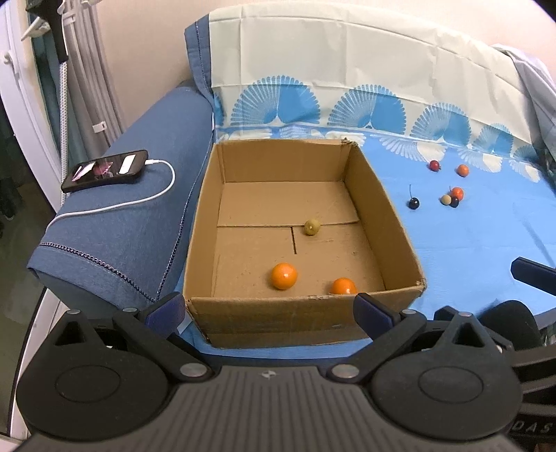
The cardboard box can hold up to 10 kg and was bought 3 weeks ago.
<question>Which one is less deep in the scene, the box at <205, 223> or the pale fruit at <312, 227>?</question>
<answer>The box, by the look of it.</answer>
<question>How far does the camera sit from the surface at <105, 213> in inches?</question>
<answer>Close to 12.2 inches.</answer>
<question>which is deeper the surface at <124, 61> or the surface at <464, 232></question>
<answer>It's the surface at <124, 61>.</answer>
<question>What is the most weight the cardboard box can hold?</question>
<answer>10 kg</answer>
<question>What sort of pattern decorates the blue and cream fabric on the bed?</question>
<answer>Fan or shell shapes</answer>
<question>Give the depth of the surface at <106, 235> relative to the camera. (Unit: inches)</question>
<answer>I'd estimate 11.5 inches.</answer>
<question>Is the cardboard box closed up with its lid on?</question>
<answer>No</answer>
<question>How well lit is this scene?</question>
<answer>The scene is brightly lit, though the doorway area on the left is dark.</answer>
